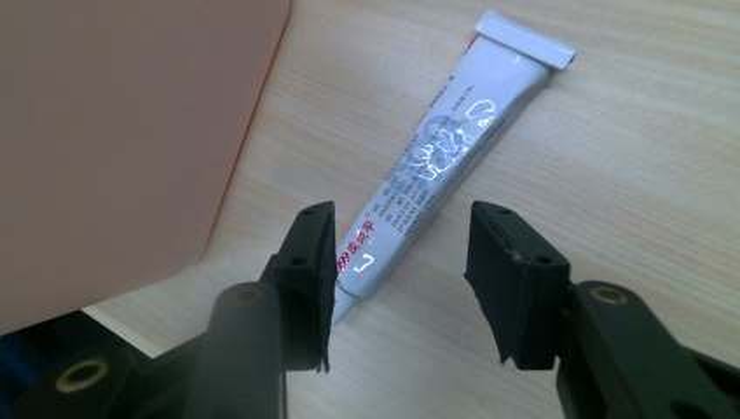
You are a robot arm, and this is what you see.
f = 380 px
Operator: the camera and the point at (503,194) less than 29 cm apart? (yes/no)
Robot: yes
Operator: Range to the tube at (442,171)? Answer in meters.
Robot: The tube at (442,171) has a depth from the camera of 0.135 m.
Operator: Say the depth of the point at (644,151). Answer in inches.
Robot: The camera sees the point at (644,151) at a depth of 5.2 in.
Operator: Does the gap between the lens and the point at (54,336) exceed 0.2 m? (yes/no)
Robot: yes
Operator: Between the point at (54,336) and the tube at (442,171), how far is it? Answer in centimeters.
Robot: The direct distance between the tube at (442,171) and the point at (54,336) works out to 33.6 cm.
